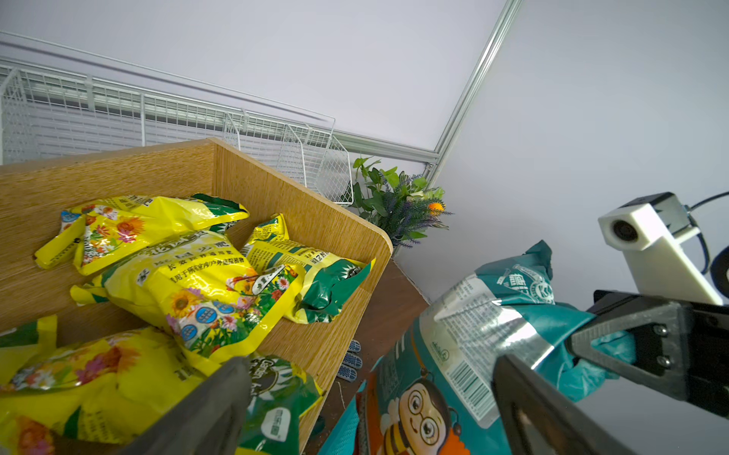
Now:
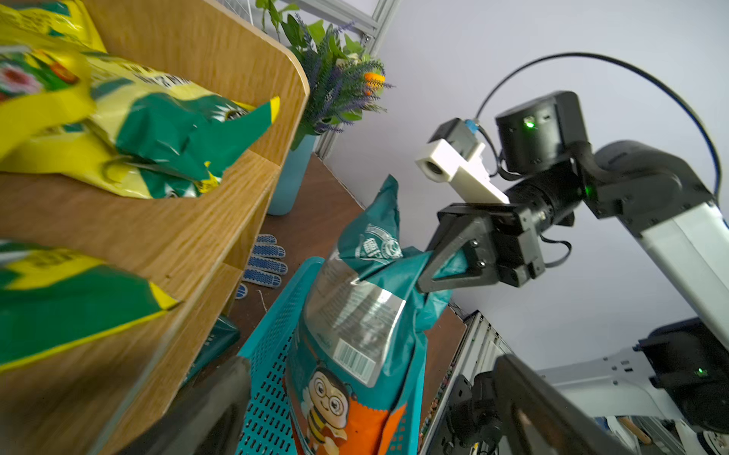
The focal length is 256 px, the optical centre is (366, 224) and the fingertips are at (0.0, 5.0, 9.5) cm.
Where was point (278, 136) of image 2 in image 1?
[372, 276]
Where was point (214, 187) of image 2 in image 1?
[338, 315]
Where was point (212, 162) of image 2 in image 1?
[338, 301]
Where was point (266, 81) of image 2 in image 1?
[368, 247]
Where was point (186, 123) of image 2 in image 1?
[331, 283]
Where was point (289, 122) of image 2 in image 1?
[379, 268]
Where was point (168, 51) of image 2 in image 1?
[317, 233]
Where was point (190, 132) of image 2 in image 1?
[331, 287]
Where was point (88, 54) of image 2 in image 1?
[292, 251]
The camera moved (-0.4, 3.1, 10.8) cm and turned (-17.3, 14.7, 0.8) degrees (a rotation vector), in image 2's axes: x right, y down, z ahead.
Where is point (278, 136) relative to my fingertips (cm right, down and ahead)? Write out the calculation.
In image 1: (372, 276)
Lens distortion: small, but non-square pixels can throw off triangulation
Depth by eye ≈ 20.7 cm
Right of the camera ≈ -7.1 cm
Down from the camera ≈ -6.7 cm
Offset = (right, down, depth) - fingertips = (-7.1, -6.7, 20.7) - (0.0, 5.0, 9.5) = (-7.1, -11.7, 11.2) cm
If I closed now, would that point be between the fingertips? no
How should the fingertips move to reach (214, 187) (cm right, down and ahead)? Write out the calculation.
In image 1: (338, 315)
Lens distortion: small
With the camera's turn undone = (338, 315) rotated by (17.3, -14.7, -0.8) degrees = (272, 238)
Disparity in x = 272 - 214 = 58 px
Pixels from centre = 272 - 366 = -94 px
Depth = (focal length · move right - pixels from centre · move ahead) / disparity = (256 · (-0.4) - (-94) · 10.8) / 58 = (-102.4 - (-1015.2)) / 58 = 912.8 / 58 = 15.7 cm
Right of the camera = (x - centre x) · depth / focal length = (214 - 366) · 15.7 / 256 = -9.3 cm
Down from the camera = (y - centre y) · depth / focal length = (187 - 224) · 15.7 / 256 = -2.3 cm
Offset = (right, down, depth) - fingertips = (-9.3, -2.3, 15.7) - (0.0, 5.0, 9.5) = (-9.3, -7.3, 6.2) cm
If I closed now, would that point be between the fingertips? no
